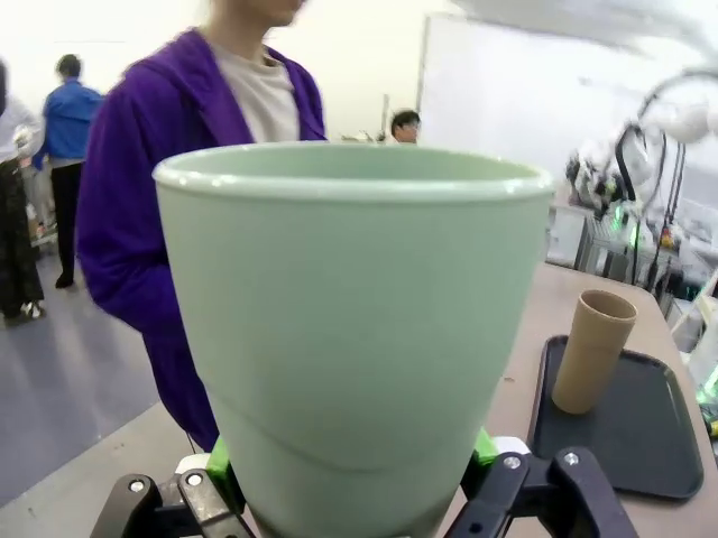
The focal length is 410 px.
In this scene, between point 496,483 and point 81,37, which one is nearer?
point 496,483

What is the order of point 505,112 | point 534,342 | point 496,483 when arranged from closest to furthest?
point 496,483 < point 534,342 < point 505,112

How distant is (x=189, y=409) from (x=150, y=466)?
3.248 ft

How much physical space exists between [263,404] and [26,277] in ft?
9.791

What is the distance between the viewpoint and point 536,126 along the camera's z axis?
261.4 cm

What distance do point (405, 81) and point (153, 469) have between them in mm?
3545

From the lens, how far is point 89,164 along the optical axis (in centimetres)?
43.5

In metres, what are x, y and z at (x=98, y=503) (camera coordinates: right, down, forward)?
(-0.913, 0.813, 1.093)

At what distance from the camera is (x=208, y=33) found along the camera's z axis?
0.494 meters

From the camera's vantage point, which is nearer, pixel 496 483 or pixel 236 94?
pixel 496 483

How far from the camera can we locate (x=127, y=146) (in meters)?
0.428

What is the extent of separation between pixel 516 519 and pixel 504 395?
0.219 meters

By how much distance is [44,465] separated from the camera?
1209 millimetres

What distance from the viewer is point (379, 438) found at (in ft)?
0.234

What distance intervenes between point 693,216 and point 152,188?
2.673 metres

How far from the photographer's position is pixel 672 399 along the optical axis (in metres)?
0.489

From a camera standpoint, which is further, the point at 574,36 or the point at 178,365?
the point at 574,36

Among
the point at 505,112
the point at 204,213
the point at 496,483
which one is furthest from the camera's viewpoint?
the point at 505,112

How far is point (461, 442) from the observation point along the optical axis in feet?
0.277

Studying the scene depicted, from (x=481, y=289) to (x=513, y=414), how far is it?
1.671ft

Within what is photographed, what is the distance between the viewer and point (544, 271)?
1.022 meters

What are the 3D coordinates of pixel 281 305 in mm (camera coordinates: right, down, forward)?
(-10, 4, 59)

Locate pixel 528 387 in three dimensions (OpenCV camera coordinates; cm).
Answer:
(26.0, 16.2, 54.9)
